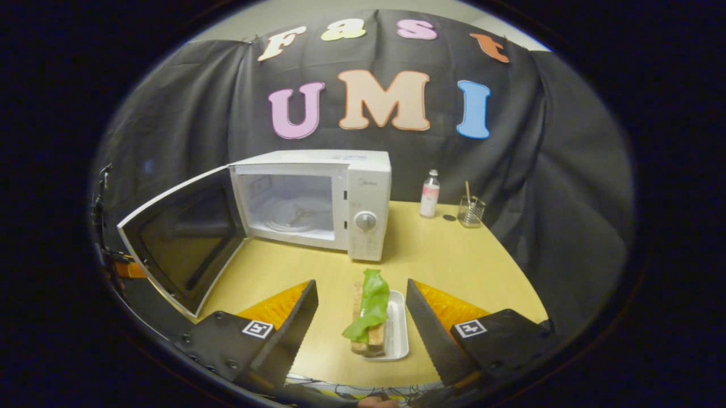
In this image, the depth of pixel 452,238 is roughly 53.0 cm.
Relative to the camera, pixel 433,236 sits at a depth of 54.5 cm.
The depth at pixel 334,166 is 35.4 cm.
